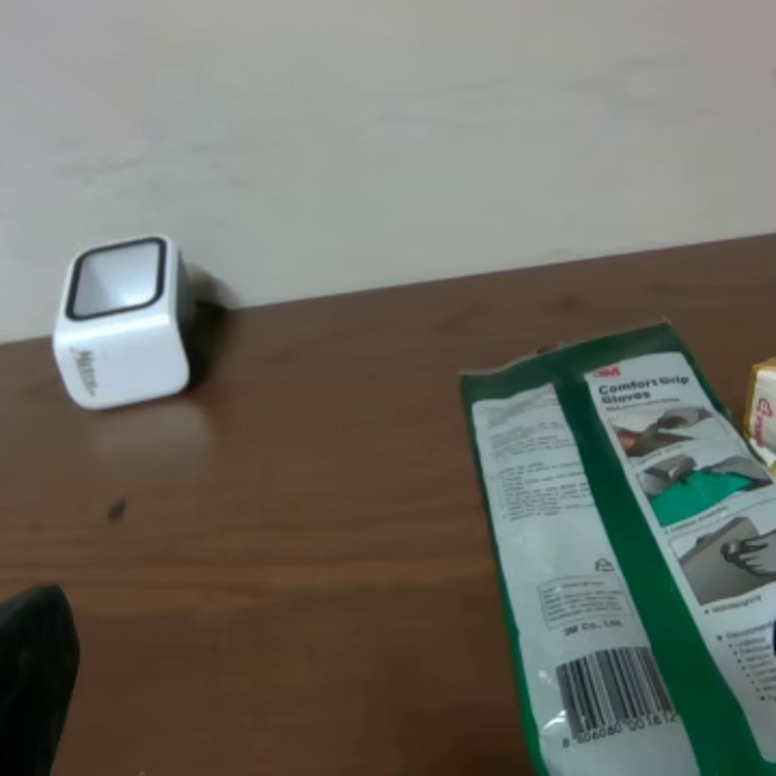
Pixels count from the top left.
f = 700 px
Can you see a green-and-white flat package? yes
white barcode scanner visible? yes
